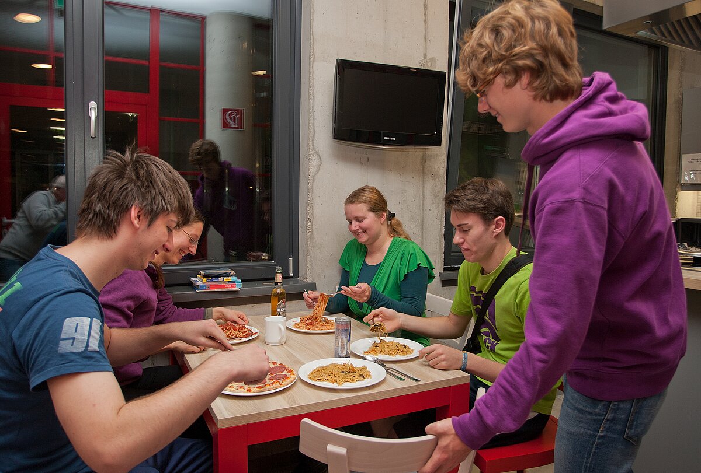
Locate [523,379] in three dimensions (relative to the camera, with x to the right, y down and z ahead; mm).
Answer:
(353, 293, 999)

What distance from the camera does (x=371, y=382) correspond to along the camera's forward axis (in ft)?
5.11

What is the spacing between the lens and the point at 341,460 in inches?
44.1

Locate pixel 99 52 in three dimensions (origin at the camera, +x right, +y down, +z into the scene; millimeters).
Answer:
(-1381, -1014, 2693)

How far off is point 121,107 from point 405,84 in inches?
69.5

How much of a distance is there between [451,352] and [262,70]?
2.28 metres

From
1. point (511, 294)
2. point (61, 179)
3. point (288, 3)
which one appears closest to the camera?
point (511, 294)

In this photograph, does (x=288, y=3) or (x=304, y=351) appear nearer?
(x=304, y=351)

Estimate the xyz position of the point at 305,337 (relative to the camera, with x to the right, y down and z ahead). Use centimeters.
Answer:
(-20, 45, 218)

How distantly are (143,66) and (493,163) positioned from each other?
274 centimetres

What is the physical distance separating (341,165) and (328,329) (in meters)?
1.31

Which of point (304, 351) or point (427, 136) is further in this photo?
point (427, 136)

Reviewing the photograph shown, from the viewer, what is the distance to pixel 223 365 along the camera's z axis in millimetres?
1176

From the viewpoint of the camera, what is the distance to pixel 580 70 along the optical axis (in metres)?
1.07

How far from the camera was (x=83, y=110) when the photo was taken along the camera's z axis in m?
2.67

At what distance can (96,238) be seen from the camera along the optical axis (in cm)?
119

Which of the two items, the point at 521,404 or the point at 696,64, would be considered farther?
the point at 696,64

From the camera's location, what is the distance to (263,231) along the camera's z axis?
326cm

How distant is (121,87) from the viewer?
2795 millimetres

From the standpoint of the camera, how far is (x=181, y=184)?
4.42 ft

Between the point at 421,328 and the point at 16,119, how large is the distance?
2332 millimetres

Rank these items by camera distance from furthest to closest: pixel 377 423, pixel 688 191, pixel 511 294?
pixel 688 191 > pixel 377 423 > pixel 511 294

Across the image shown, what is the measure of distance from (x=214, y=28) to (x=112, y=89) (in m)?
0.72
